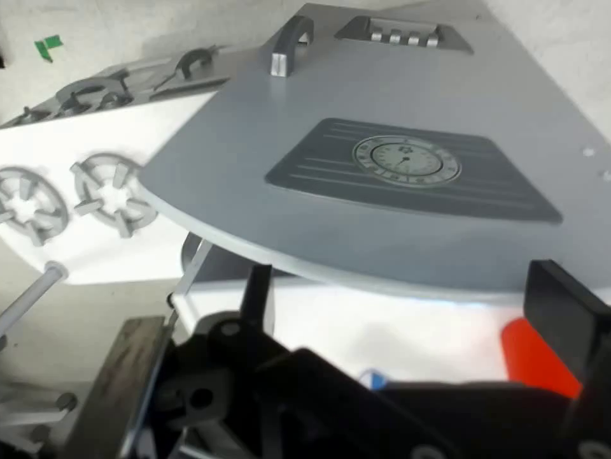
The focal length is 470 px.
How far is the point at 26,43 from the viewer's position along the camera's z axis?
3.731 feet

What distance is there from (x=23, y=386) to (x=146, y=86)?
1.84m

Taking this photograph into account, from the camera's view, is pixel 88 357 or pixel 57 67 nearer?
pixel 57 67

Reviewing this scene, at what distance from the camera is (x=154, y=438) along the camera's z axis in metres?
0.09

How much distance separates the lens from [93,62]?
113.9 centimetres

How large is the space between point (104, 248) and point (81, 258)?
5.7cm

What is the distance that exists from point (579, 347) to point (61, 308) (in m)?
1.85

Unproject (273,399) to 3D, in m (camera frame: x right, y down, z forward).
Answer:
(-0.006, 0.033, 0.091)

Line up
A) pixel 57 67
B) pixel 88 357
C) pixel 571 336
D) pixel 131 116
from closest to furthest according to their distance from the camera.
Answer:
pixel 571 336
pixel 131 116
pixel 57 67
pixel 88 357

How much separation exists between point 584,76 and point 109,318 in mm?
1599

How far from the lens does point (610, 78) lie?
3.128 ft

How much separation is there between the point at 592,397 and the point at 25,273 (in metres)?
1.83

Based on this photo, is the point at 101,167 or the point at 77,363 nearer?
the point at 101,167

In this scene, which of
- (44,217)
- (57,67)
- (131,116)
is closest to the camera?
(131,116)

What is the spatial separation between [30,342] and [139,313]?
1.828 ft

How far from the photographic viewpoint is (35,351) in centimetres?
188.2

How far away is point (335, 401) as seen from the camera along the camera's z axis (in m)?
0.08

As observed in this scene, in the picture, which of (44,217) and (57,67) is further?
(57,67)

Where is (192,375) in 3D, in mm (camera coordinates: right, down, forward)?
(-26, 34, 110)

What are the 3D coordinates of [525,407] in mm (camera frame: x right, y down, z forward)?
(43, 34, 89)

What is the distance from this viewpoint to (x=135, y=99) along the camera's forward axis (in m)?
0.70

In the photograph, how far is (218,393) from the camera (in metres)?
0.11

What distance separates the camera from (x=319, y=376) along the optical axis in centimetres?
9.0
